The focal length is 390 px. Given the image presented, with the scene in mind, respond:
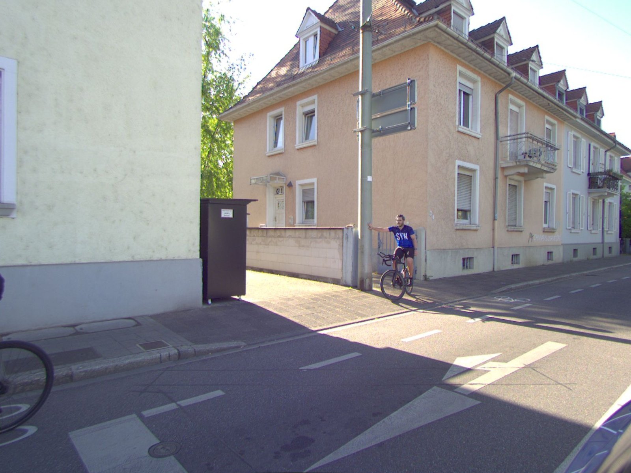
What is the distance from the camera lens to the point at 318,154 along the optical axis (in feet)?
52.1

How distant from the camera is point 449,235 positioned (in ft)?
43.1

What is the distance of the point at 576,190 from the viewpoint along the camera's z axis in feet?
74.7

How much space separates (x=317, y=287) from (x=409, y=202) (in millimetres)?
4945

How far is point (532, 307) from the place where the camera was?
27.8 feet

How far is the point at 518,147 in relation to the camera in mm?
17240

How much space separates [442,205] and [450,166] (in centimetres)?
133

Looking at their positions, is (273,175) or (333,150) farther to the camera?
(273,175)

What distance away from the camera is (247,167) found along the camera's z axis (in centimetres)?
1977

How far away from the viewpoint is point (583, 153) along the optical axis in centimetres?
2299

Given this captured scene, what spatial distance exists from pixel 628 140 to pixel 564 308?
1106 inches

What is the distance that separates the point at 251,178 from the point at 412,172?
8034 millimetres

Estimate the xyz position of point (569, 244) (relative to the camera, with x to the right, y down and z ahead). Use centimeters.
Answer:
(1340, 42, 2136)

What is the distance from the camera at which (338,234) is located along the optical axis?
10309mm

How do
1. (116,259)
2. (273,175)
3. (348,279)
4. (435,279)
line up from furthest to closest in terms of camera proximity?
(273,175), (435,279), (348,279), (116,259)

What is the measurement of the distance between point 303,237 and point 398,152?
4444mm

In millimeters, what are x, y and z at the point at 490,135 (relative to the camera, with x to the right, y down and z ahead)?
(6560, -3674, 15015)

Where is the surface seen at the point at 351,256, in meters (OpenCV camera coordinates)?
(0.90, 0.47, 9.96)

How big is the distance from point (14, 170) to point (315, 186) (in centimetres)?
1164

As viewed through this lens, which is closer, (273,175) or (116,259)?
(116,259)

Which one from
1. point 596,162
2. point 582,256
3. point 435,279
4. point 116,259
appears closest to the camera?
point 116,259

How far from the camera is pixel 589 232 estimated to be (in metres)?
24.1
